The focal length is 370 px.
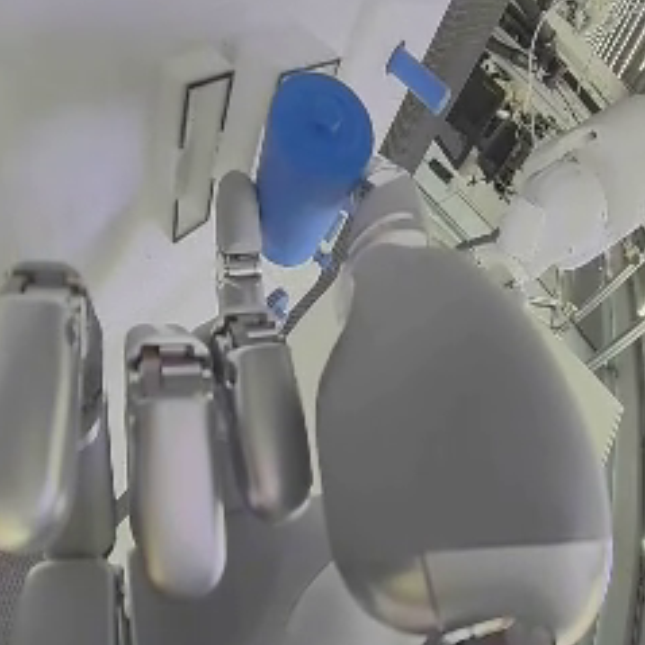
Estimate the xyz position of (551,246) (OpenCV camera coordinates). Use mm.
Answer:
(224, -55, 312)

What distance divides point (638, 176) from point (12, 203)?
452 millimetres

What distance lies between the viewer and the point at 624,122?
0.899 feet

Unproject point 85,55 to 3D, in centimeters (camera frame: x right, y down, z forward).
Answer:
(-5.6, -4.9, 6.4)

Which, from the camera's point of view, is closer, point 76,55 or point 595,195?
point 76,55

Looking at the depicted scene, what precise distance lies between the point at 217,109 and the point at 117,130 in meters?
0.031

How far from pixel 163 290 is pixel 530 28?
0.726m

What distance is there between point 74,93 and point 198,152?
0.044 meters

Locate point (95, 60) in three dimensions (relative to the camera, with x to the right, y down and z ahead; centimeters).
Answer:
(-5.5, -4.9, 6.8)

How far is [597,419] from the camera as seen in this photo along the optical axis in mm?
1061

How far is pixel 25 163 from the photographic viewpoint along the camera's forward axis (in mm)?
68

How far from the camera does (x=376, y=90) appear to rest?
0.228m

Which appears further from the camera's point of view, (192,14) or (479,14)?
(479,14)

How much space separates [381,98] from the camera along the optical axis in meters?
0.246

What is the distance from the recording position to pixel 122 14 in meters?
0.066

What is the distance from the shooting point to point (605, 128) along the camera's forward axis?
287mm

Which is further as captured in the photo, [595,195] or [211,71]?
[595,195]

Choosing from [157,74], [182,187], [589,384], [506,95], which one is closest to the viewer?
[157,74]

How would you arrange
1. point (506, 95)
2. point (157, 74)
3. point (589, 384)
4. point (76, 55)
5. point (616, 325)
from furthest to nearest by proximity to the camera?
point (616, 325)
point (506, 95)
point (589, 384)
point (157, 74)
point (76, 55)

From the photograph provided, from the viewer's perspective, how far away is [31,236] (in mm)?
81

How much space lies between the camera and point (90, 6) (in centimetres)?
5.8

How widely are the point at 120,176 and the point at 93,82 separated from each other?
30mm

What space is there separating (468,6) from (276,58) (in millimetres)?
291
